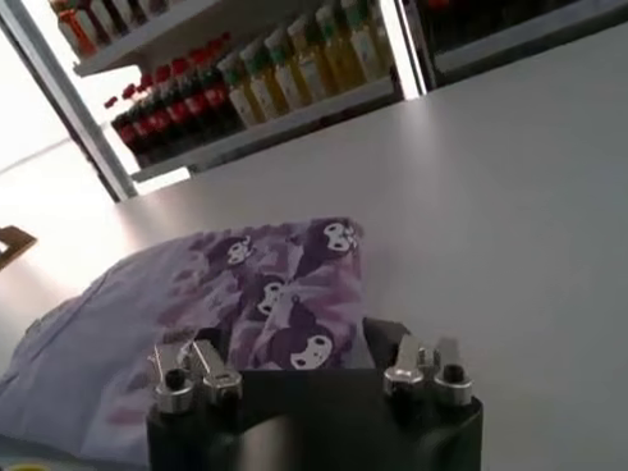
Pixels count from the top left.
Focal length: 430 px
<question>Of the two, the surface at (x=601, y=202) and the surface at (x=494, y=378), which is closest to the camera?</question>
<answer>the surface at (x=494, y=378)</answer>
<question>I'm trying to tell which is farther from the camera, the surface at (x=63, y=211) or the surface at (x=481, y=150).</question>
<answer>the surface at (x=63, y=211)</answer>
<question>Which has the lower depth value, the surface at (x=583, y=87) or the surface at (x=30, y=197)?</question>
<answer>the surface at (x=583, y=87)</answer>
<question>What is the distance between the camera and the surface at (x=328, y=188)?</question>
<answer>about 43.5 centimeters</answer>
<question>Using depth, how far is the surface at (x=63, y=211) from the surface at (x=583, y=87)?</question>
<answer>about 275.7 centimeters</answer>
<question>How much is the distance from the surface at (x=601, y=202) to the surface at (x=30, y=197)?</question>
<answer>about 296.8 centimeters</answer>
